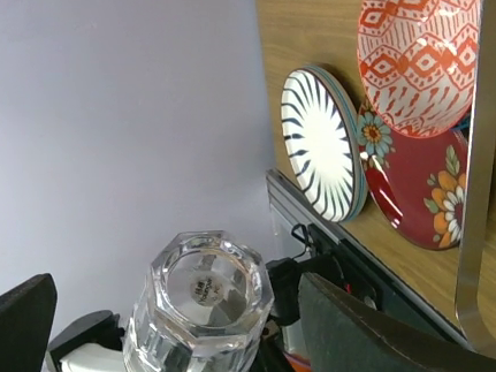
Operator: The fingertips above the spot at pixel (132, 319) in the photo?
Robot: yes
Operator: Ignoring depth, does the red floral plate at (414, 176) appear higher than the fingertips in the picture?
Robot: yes
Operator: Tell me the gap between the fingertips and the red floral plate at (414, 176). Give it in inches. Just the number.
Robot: 13.7
